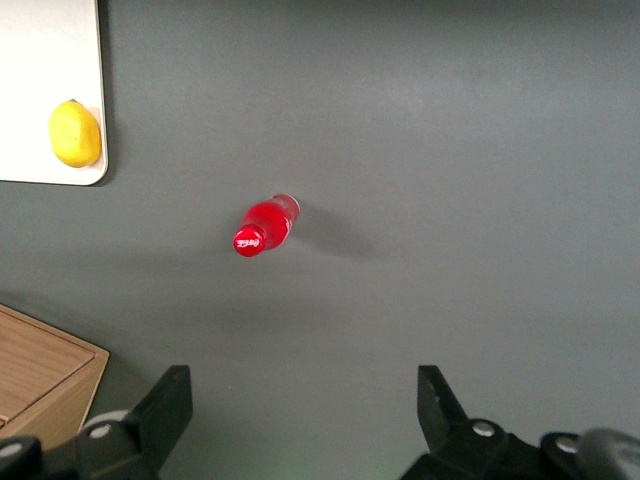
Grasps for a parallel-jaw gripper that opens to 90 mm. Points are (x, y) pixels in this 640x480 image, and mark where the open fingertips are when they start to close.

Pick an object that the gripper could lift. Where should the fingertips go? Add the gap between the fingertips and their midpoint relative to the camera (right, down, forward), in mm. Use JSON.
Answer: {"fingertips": [[85, 99], [87, 169]], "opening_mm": 90, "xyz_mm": [-312, -138, 500]}

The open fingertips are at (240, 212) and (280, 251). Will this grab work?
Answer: Yes

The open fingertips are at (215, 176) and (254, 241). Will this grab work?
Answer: No

